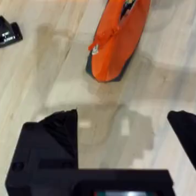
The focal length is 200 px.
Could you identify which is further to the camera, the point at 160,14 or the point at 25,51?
the point at 160,14

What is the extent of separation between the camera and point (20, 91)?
40.4cm

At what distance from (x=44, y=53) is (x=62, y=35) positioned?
5.6cm

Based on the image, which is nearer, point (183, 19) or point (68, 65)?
point (68, 65)

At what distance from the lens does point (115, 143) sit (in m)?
0.40

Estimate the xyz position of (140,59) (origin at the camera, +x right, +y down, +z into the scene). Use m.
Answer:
(0.089, -0.081, 0.430)

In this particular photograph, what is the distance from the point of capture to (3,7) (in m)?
0.43

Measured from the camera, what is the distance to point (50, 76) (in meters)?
0.41

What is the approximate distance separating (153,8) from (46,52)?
253mm

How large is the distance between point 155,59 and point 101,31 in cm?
13.7

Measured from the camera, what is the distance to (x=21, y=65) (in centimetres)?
41.3

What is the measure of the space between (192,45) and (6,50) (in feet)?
1.31

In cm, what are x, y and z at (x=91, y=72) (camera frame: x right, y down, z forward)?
(-1.5, -5.3, 41.0)

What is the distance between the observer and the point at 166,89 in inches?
16.66

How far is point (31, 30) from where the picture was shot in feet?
1.40

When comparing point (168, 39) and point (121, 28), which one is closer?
point (121, 28)

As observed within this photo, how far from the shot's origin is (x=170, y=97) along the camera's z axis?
421 mm
